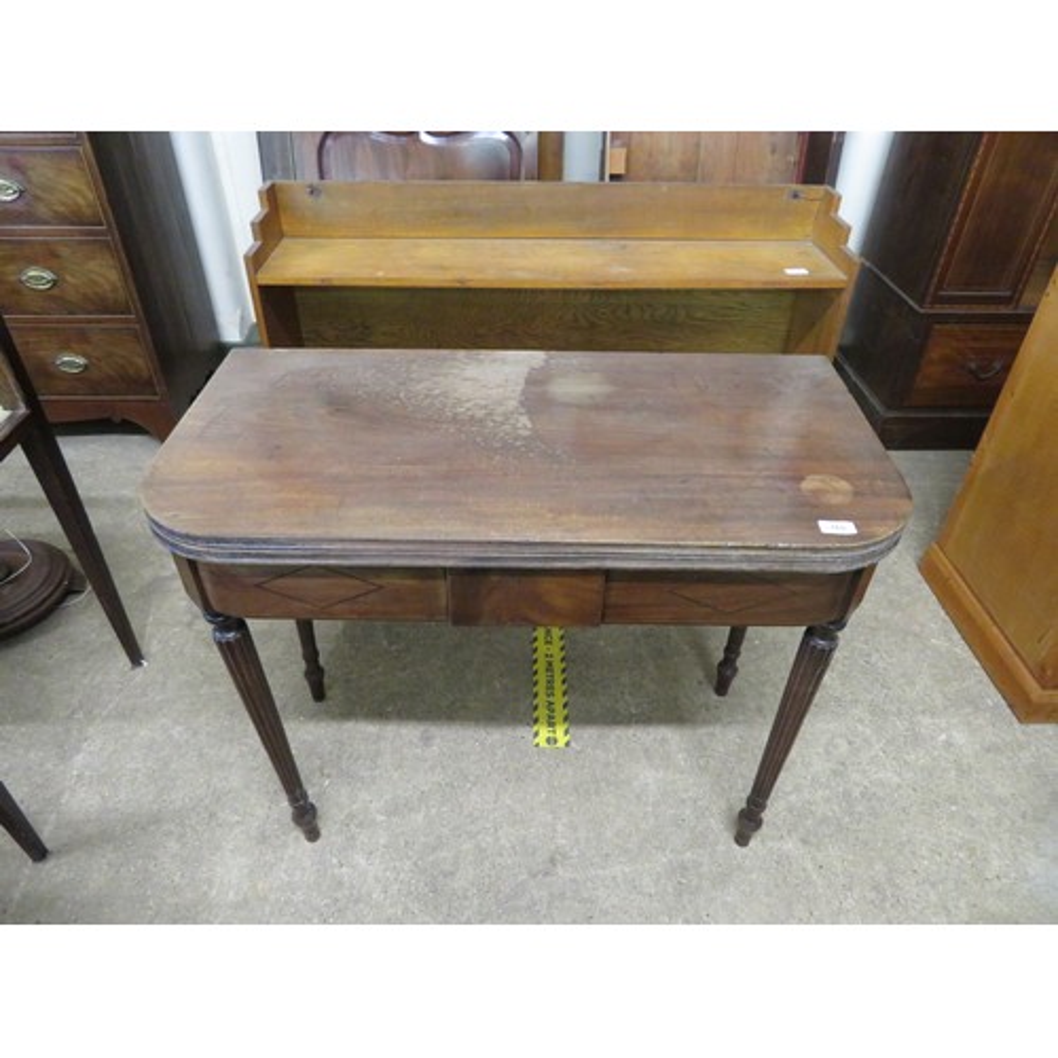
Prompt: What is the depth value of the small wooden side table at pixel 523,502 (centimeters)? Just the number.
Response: 109.8

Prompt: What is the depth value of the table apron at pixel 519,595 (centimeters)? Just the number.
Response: 110.9

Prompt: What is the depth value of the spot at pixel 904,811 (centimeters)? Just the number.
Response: 150.0

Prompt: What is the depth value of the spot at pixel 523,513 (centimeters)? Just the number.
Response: 108.2

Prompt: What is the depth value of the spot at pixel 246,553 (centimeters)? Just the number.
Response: 105.2

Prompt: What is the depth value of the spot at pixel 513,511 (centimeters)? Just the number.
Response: 108.6

